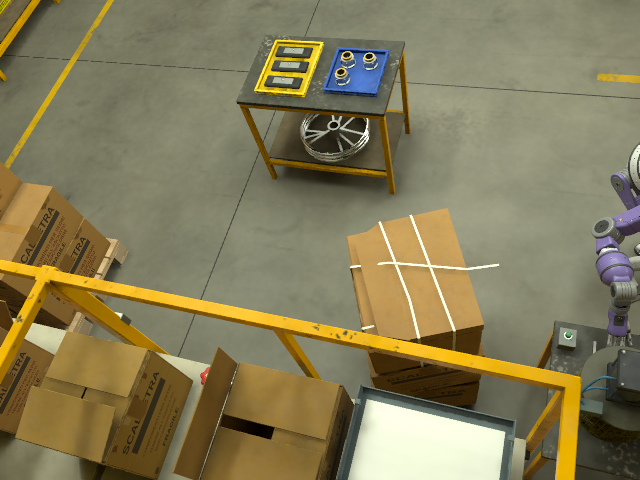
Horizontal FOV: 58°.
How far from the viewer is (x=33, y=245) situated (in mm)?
2861

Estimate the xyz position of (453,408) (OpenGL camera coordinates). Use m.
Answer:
(0.286, -0.361, -1.225)

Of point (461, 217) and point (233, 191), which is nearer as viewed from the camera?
point (461, 217)

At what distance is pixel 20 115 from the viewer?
14.420ft

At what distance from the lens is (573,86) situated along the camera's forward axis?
354.3cm

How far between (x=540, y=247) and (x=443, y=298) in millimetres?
1339

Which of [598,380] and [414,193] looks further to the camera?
[414,193]

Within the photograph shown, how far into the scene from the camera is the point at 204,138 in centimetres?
391.4

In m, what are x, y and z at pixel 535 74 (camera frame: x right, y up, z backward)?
(1.375, 1.056, -3.645)

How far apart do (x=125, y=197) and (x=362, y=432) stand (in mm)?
2980

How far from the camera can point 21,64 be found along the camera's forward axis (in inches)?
185.35

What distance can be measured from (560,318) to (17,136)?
3.930 metres

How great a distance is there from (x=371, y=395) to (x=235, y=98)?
316.3cm

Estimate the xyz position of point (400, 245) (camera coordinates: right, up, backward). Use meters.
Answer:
(0.297, -0.020, -2.110)

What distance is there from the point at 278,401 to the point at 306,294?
76.60 inches

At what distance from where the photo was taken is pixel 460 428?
3.962 feet

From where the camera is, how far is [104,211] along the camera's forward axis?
12.343ft

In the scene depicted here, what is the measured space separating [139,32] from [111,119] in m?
0.911

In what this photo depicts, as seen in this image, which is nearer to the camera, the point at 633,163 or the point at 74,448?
the point at 74,448

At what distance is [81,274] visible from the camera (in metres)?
3.229

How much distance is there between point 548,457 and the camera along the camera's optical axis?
79.00 inches

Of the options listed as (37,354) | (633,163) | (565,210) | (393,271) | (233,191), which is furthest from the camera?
(233,191)

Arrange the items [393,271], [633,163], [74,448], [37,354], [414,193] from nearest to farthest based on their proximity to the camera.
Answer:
[74,448]
[37,354]
[393,271]
[633,163]
[414,193]
